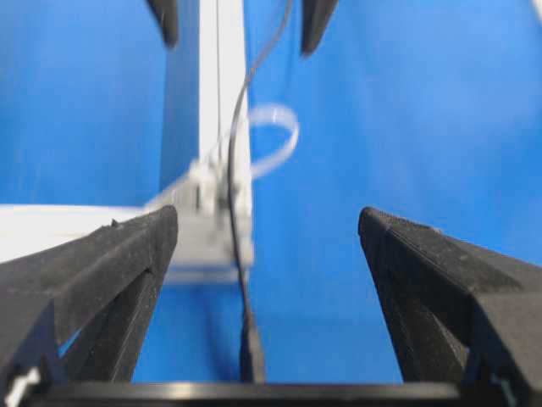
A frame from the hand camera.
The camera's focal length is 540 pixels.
**Given the spot at 344,372 and the spot at 216,30, return the one farther from the camera.**
Looks like the spot at 216,30.

**Which lies at the greater depth: the spot at 141,283 or the spot at 443,277?**
The more distant is the spot at 141,283.

**Please report the distance between the lens and the spot at 61,265.**
The depth is 92 millimeters.

